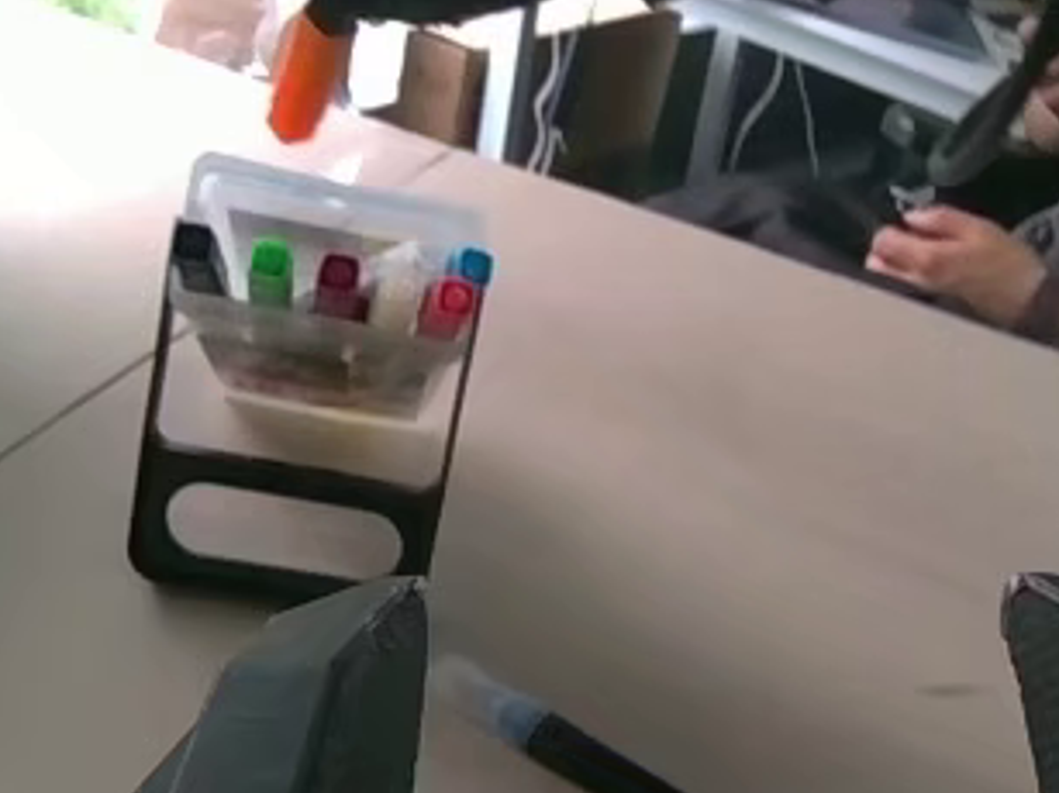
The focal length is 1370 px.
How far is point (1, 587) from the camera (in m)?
0.331
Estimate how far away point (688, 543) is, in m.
0.413
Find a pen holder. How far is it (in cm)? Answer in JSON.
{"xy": [281, 360], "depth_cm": 32.4}
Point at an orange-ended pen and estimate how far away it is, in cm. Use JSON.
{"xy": [312, 67], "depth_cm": 30.7}
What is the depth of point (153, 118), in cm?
60.5
